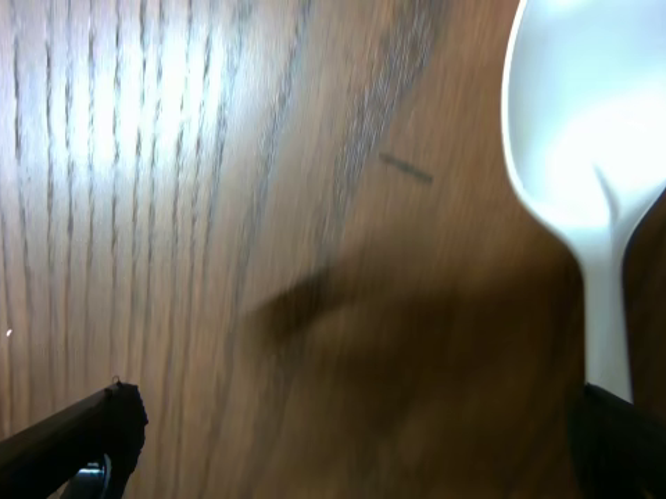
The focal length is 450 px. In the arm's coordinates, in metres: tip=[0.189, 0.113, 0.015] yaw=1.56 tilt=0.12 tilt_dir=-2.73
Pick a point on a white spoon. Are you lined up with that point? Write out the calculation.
White spoon: pixel (602, 74)
Going straight down, the gripper lands at: (351, 336)
Offset right in the picture ≈ 0.053 m
Offset up in the picture ≈ 0.068 m
Picture right, in the arm's axes = (cos(yaw), sin(yaw)) = (cos(1.56), sin(1.56)) = (0.011, 1.000)
Picture up, in the arm's axes = (-sin(yaw), cos(yaw)) = (-1.000, 0.011)
Move = offset right × picture right + offset up × picture up = 0.053 × (0.011, 1.000) + 0.068 × (-1.000, 0.011) = (-0.067, 0.054) m
Goal = tip + move = (0.189, 0.113) + (-0.067, 0.054) = (0.122, 0.167) m
Length of the move = √((-0.067)² + 0.054²) = 0.086 m
Lined up (within 0.02 m)? 0.086 ≥ 0.02, so no
